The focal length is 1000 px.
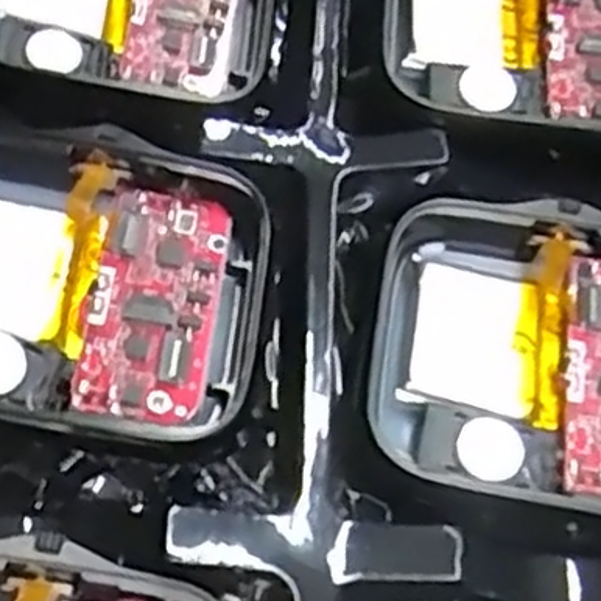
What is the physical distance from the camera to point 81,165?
120 mm

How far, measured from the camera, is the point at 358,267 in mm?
127

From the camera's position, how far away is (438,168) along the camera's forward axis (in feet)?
0.412

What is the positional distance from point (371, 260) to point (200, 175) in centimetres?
2.4

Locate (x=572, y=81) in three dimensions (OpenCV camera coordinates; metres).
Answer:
(0.036, -0.029, 0.137)

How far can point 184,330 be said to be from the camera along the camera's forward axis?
0.113 metres

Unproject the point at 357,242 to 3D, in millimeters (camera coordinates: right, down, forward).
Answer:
(7, -7, 128)

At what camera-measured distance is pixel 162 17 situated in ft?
0.455

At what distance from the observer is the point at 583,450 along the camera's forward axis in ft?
0.376

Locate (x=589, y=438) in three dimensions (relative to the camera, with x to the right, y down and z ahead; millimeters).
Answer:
(32, 16, 115)

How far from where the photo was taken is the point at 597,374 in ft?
0.391

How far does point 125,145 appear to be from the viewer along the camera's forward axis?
0.120 m

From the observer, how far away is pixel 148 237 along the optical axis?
0.118 m
